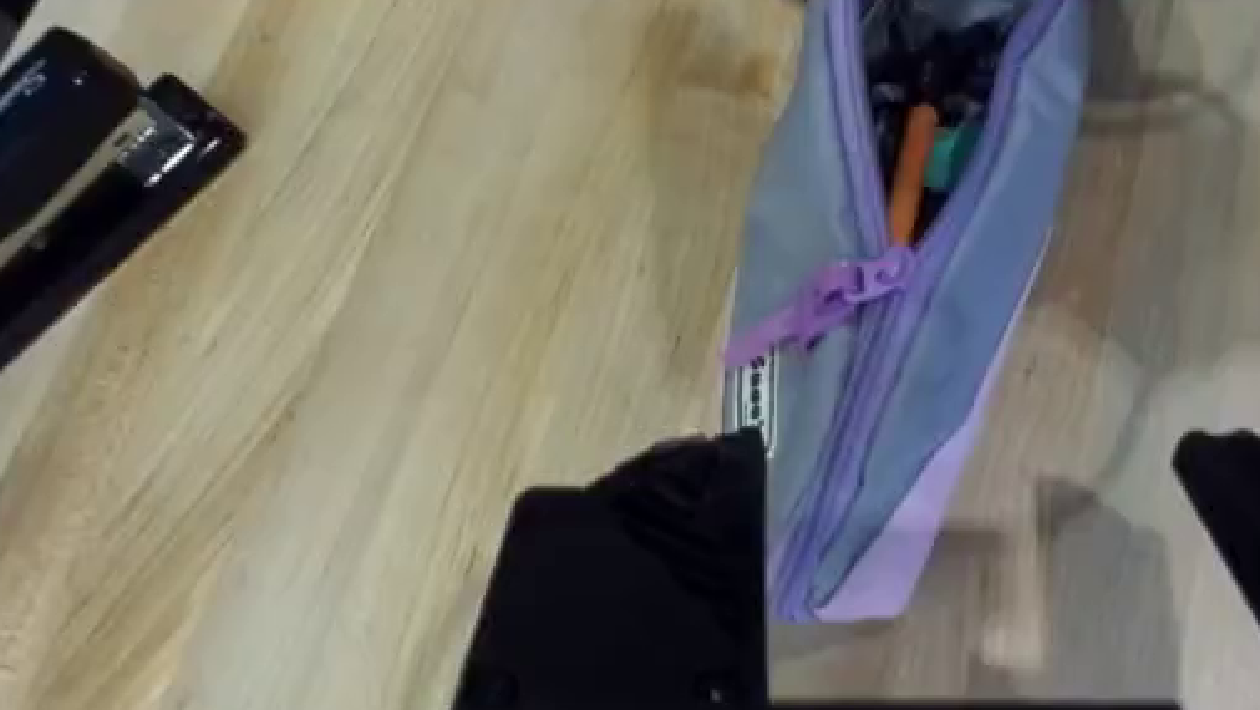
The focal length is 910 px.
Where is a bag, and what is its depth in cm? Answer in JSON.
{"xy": [870, 322], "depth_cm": 23.6}
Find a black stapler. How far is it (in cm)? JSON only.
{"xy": [103, 148], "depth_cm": 32.0}
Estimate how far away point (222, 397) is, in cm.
33.0
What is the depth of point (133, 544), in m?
0.32
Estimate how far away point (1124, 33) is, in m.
0.36
